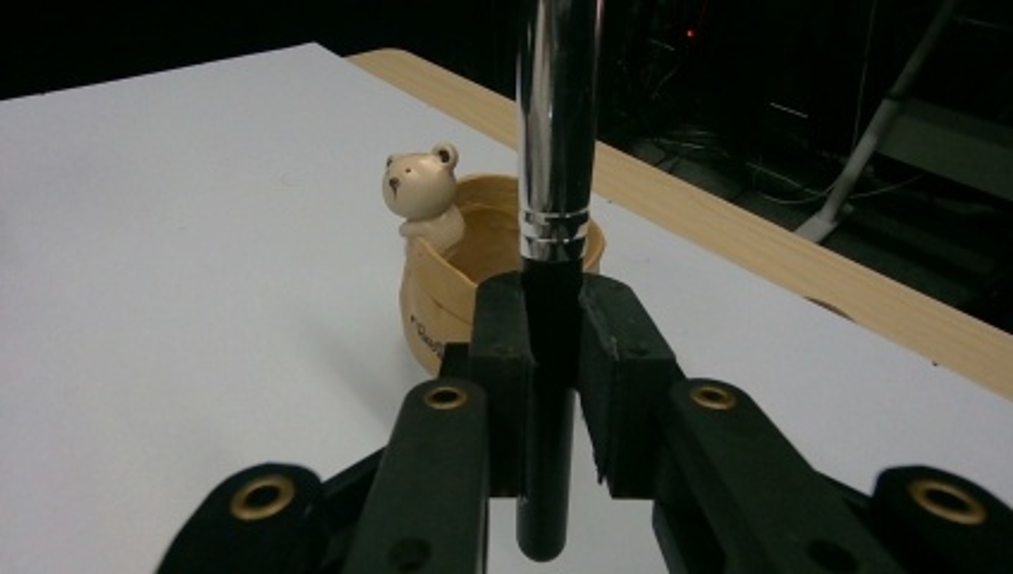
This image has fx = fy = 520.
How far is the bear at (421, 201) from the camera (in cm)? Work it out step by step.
Physical span ≈ 3.1 cm
Endpoints: (418, 153), (425, 241)
Apparent span = √((425 - 418)² + (241 - 153)²) = 88 px
Distance = focal length × physical span / apparent span = 520 × 3.1 / 88 = 18.3 cm
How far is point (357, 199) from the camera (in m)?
0.34
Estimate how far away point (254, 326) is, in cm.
25.7
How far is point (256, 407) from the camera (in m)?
0.22
